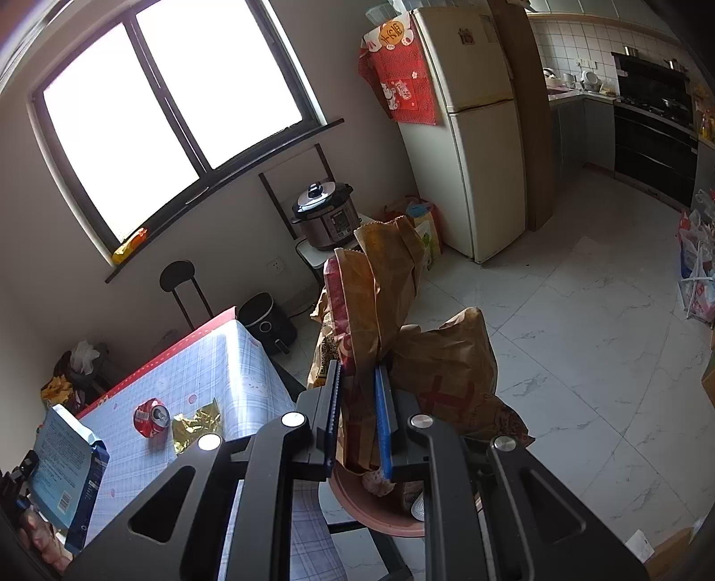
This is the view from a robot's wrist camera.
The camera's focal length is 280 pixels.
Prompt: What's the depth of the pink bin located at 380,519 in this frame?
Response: Approximately 27.3 centimetres.

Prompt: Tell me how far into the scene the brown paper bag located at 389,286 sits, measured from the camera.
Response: Approximately 12.8 centimetres.

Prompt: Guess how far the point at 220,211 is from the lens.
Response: Approximately 124.0 centimetres.

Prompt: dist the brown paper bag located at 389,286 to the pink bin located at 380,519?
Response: Approximately 33.0 centimetres.

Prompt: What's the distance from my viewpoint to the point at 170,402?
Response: Approximately 49.8 centimetres.

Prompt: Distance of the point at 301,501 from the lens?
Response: Approximately 30.4 centimetres.

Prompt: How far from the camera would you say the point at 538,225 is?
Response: Approximately 145.1 centimetres.

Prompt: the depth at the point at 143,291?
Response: Approximately 119.3 centimetres.

